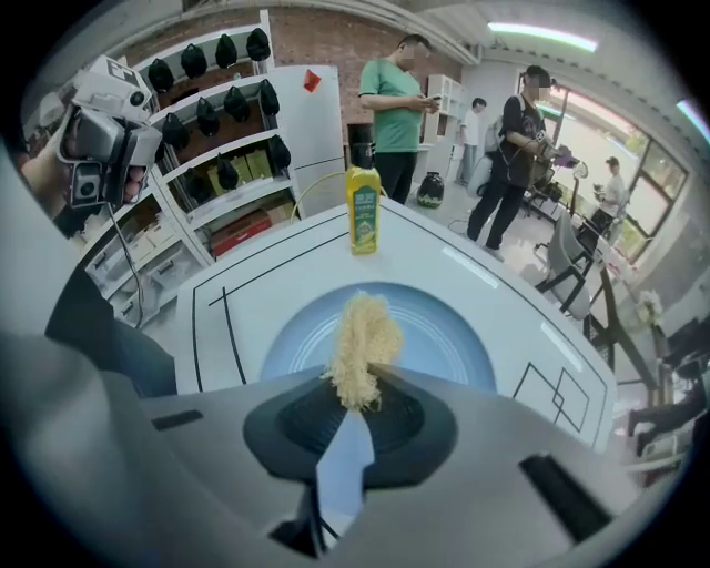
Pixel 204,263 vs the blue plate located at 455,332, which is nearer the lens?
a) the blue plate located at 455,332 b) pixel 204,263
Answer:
a
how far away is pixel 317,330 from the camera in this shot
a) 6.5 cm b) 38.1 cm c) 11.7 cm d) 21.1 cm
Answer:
d
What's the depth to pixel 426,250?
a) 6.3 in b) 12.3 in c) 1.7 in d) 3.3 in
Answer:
b
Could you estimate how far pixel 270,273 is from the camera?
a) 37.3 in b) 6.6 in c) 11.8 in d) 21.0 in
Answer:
c
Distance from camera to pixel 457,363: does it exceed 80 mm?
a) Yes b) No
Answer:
a
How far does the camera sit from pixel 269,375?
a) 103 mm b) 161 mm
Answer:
b
